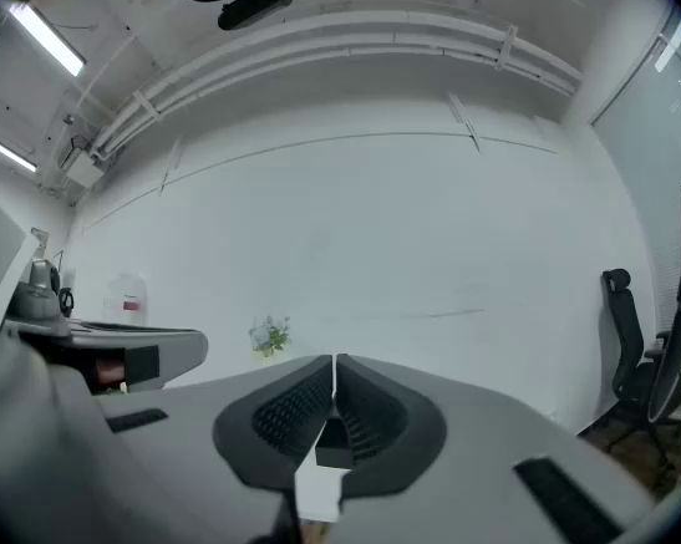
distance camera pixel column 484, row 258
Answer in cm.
The depth is 74.3 cm.

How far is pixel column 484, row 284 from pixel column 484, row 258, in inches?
4.7 in

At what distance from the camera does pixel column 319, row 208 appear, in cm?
87.3 cm, roughly.

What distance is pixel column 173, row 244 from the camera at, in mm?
It's roughly 940 mm from the lens.

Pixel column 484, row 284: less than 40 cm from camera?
no

